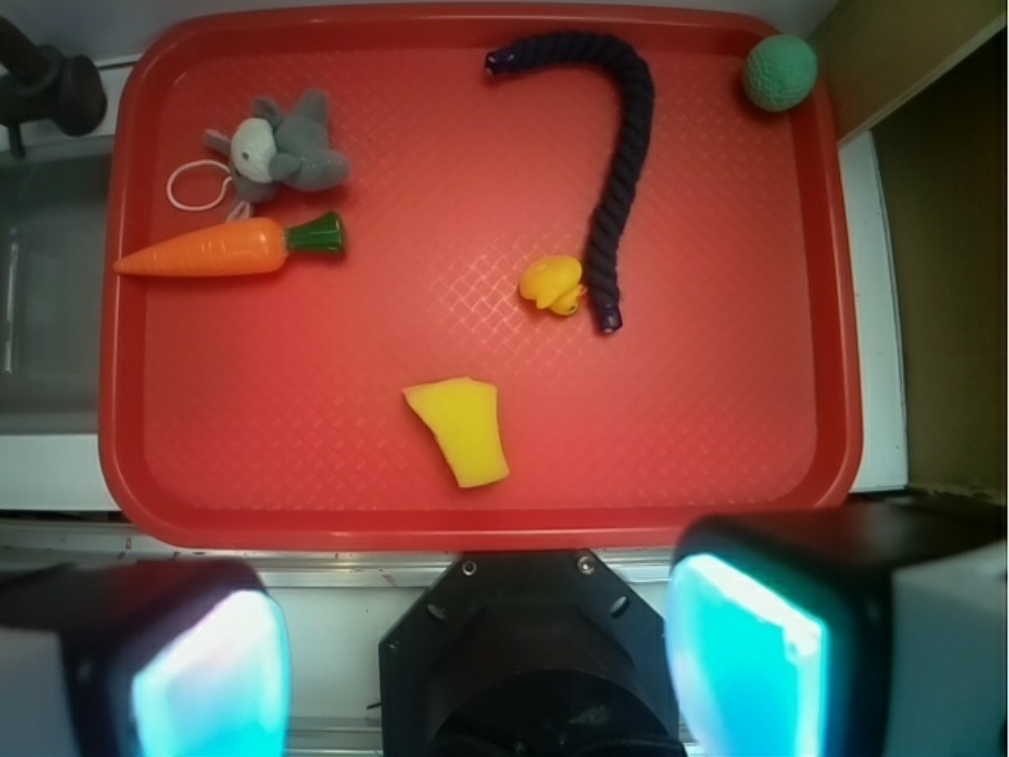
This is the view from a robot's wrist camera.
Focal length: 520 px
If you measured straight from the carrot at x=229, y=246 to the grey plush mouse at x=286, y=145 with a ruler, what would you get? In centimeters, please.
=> Roughly 6.3 centimeters
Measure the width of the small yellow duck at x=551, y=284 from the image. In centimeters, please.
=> Roughly 3.4 centimeters
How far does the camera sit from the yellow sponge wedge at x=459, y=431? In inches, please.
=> Roughly 10.7 inches
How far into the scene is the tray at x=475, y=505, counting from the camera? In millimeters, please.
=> Roughly 281 millimeters
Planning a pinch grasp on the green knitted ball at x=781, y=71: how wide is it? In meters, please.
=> Roughly 0.042 meters
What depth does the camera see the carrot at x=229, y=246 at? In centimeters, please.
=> Roughly 27.2 centimeters
